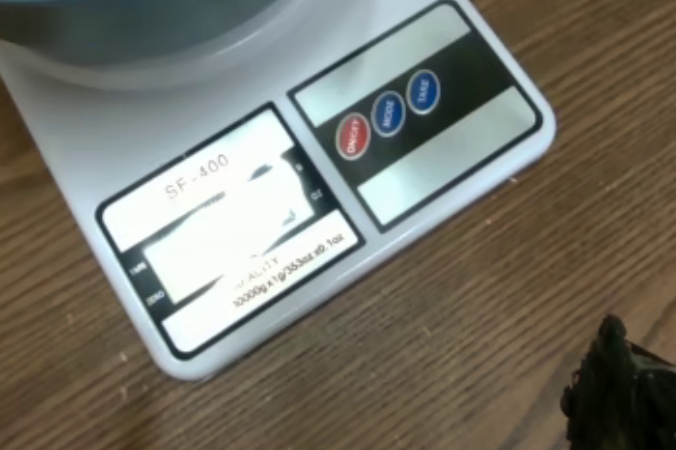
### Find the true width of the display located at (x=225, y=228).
6.8 cm

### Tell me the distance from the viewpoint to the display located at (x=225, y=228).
19.8 cm

